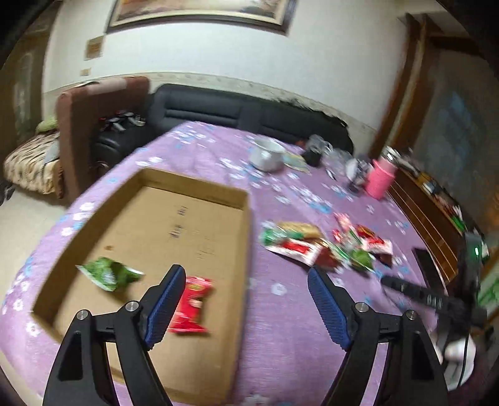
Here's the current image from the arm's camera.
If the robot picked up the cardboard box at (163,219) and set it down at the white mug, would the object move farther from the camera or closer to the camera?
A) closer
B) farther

B

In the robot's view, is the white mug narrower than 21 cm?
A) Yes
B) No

A

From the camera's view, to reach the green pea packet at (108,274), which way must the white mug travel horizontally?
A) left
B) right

A

